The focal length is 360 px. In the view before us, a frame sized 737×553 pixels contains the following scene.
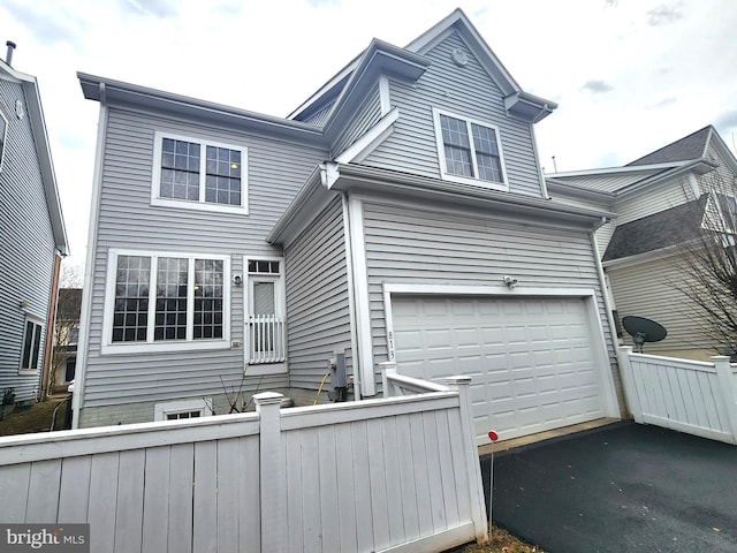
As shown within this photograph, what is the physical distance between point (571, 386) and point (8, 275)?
45.8 feet

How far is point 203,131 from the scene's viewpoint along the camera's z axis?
24.9 feet

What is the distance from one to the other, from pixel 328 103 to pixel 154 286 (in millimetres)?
6118

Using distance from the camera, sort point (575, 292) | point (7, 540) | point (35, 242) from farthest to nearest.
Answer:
point (35, 242) > point (575, 292) > point (7, 540)

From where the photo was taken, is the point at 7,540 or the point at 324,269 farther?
the point at 324,269

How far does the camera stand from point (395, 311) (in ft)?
16.6

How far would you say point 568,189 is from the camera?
11.8 m

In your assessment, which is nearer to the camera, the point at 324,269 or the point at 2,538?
the point at 2,538

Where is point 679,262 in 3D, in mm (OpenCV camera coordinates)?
(8417, -389, 9602)

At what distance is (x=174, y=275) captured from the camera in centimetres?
680

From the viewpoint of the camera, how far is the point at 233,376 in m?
6.72

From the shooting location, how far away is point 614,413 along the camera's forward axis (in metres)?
6.38

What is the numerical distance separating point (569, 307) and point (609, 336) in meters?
0.95

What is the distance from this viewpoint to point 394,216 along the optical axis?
530cm

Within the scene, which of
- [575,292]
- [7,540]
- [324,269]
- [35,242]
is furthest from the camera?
[35,242]

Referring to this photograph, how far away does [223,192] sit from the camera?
7.59 m

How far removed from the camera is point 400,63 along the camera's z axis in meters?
6.71

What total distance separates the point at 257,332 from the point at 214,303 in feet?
3.27

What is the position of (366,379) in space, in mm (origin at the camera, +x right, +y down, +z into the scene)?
(-22, 1311, 4520)

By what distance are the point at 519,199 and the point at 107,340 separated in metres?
7.43

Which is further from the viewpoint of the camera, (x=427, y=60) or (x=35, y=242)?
(x=35, y=242)

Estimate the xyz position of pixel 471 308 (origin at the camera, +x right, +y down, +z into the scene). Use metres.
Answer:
(1.67, 0.51, 5.76)

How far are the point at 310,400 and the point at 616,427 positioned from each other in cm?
510
